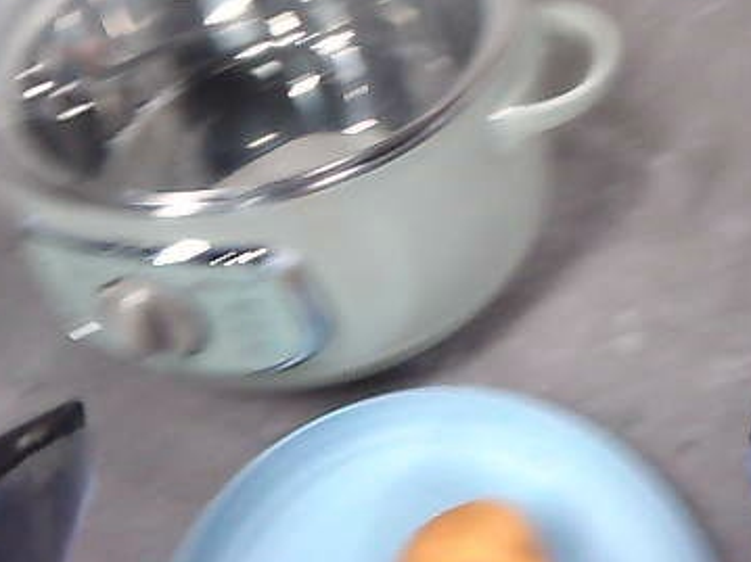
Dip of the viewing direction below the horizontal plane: 50°
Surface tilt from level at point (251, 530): 31°
